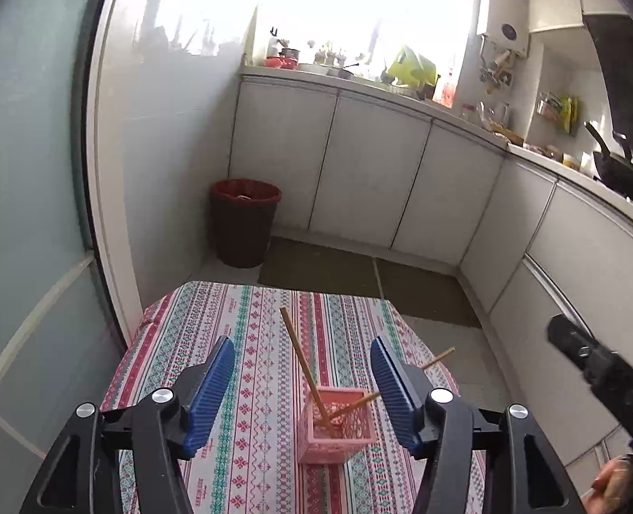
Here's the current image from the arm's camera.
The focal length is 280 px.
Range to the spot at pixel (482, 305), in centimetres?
about 106.2 centimetres
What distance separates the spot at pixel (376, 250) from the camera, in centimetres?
about 131.9 centimetres
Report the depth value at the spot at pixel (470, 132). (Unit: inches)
about 38.6 inches
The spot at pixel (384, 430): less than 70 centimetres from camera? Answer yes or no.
yes
